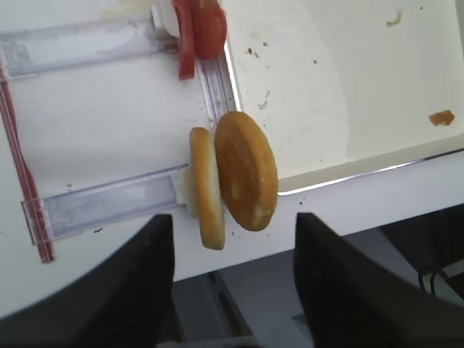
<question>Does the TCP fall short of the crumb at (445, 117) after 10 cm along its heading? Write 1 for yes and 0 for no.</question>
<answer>1</answer>
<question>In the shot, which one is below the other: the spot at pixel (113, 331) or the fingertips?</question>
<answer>The spot at pixel (113, 331)</answer>
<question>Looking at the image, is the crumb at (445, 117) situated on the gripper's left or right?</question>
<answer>Right</answer>
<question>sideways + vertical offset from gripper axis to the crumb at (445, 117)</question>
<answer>21.6 cm right and 2.5 cm down</answer>
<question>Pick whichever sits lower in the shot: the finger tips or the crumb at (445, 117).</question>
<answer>The finger tips</answer>
